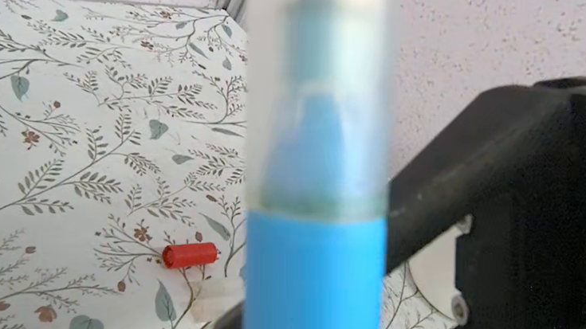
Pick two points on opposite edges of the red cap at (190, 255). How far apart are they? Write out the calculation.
Actual size ~ 4.3 cm
Edges: (162, 258), (219, 254)
Size in the image = sqrt((219 - 162)**2 + (258 - 254)**2) = 57 px
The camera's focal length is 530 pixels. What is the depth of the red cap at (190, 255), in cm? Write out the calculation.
Depth = focal length * actual size / size in the image = 530 * 4.3 / 57 = 40.0 cm
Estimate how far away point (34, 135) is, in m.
0.42
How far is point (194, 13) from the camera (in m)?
0.72
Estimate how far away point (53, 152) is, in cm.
41.8
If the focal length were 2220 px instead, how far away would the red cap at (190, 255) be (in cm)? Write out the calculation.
Depth = focal length * actual size / size in the image = 2220 * 4.3 / 57 = 167.5 cm
